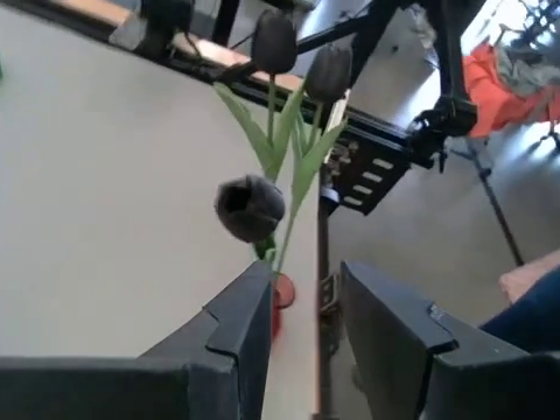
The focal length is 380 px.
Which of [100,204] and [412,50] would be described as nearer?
[100,204]

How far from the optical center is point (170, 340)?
6.1 centimetres

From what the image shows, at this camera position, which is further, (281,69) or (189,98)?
(189,98)

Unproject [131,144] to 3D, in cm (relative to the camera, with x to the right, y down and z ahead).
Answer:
(-23.7, -10.5, 59.4)

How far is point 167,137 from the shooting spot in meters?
0.637

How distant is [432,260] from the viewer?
2087 millimetres

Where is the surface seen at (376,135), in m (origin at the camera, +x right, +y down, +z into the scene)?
(0.219, -0.169, 0.874)

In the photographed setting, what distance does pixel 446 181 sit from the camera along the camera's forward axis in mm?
2738

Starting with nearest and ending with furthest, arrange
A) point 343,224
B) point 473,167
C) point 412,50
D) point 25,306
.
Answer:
point 25,306
point 343,224
point 473,167
point 412,50

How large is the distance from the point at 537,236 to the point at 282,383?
295.2 centimetres

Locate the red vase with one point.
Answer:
[282,291]

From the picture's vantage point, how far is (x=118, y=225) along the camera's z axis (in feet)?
1.616

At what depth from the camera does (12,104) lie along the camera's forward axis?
54.8 centimetres

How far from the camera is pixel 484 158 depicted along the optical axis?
3235mm

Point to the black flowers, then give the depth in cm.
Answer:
(254, 209), 17.6 cm

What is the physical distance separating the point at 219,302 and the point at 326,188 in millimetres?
653

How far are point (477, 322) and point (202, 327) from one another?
7.173ft

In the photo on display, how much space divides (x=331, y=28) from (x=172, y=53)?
0.324 m

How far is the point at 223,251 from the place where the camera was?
0.534 m
